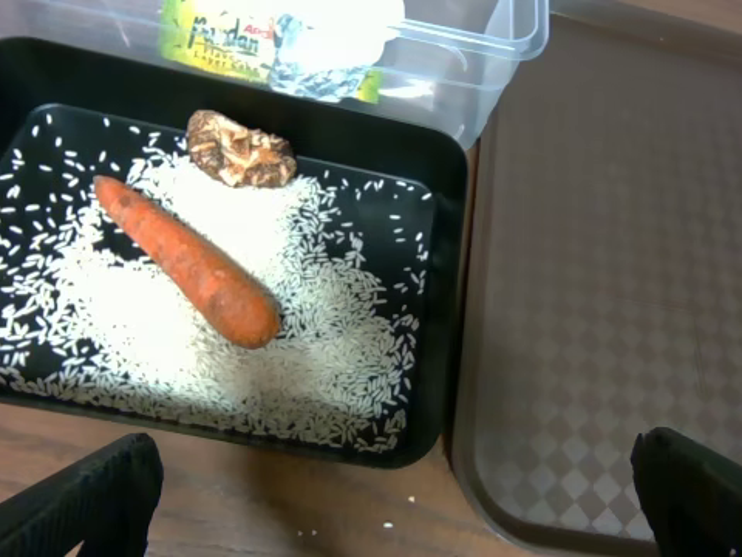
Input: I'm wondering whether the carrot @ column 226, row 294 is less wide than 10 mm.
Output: nope
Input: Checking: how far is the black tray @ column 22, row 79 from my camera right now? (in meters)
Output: 0.281 m
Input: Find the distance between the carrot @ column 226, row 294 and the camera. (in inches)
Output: 9.3 in
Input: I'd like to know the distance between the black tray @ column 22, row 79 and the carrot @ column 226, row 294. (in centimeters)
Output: 18.4 cm
